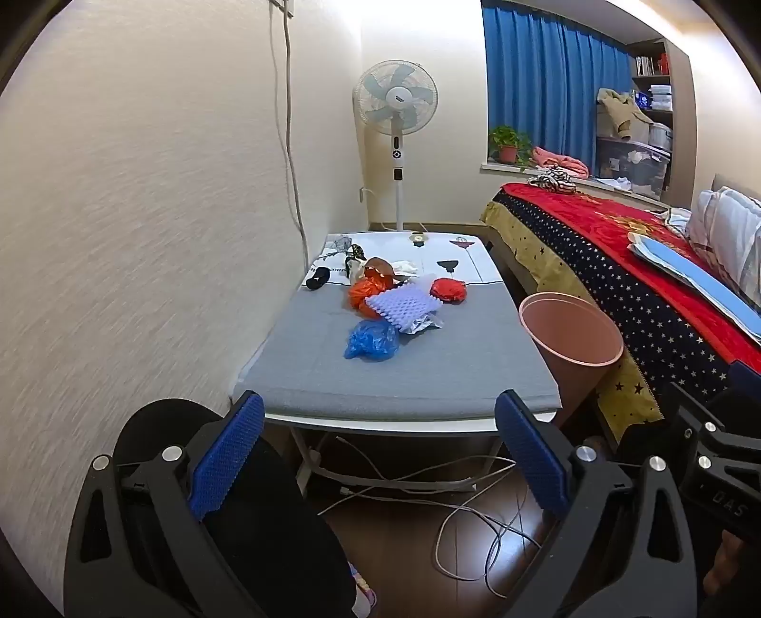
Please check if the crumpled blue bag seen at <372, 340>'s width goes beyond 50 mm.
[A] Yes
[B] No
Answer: A
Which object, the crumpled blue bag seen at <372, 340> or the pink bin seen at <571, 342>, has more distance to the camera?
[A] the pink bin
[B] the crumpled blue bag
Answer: A
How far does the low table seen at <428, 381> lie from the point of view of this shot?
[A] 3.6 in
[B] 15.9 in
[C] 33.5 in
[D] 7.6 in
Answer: B
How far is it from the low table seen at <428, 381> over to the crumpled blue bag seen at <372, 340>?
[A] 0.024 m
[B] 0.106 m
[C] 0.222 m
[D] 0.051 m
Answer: B
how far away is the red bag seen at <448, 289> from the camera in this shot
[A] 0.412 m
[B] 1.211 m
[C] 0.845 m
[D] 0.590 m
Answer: D
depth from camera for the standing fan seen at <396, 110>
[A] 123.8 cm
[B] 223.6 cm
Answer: A
